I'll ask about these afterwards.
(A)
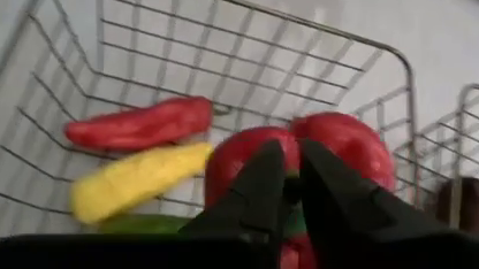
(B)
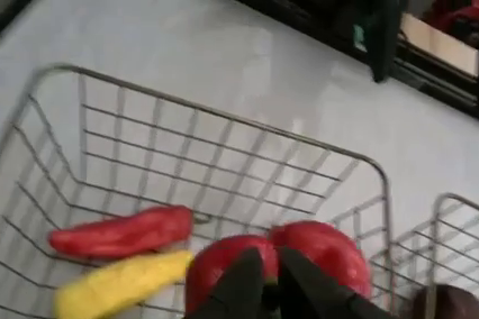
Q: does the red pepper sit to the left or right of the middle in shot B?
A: Left.
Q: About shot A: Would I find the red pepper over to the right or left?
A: Left.
